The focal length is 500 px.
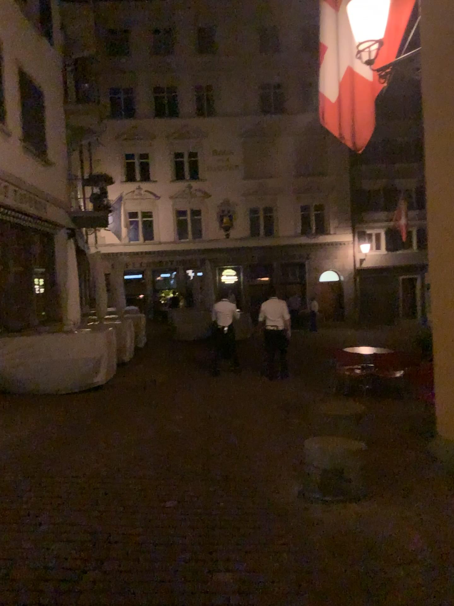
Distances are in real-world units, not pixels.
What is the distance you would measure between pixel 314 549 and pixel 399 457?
5.69ft

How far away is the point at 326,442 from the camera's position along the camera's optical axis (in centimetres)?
407

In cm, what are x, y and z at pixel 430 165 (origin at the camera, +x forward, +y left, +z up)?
(439, -179, 114)

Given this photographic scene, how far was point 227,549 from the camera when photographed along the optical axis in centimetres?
310

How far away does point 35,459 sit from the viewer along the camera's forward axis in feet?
15.4

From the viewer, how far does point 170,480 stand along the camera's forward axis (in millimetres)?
4188

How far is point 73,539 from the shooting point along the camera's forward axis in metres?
3.19

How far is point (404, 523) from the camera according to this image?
3326mm

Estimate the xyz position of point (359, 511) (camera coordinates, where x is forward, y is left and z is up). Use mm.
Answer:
(3520, -935, -1505)

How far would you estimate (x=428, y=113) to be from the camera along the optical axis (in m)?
4.34

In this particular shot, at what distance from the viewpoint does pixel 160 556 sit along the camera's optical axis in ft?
9.90

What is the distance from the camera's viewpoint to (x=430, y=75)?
4230mm

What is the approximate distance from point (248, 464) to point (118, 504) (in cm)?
134

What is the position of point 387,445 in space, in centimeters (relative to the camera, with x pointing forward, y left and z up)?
(476, -153, -141)
